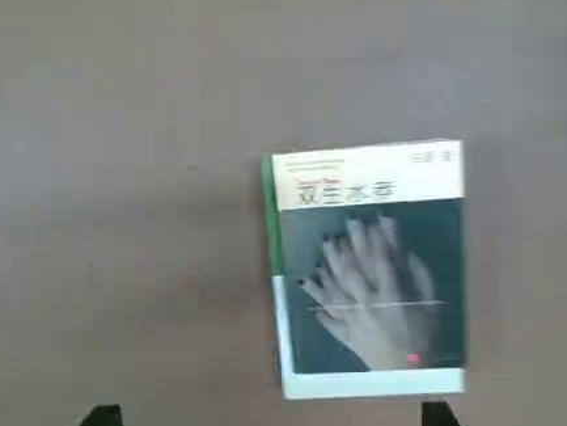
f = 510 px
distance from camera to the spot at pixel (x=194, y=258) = 0.533 m
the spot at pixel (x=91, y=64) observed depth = 0.517 m
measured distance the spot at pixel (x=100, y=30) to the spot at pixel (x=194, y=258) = 0.246 m
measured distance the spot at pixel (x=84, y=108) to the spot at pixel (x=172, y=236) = 0.157 m
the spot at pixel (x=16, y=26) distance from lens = 0.520 m
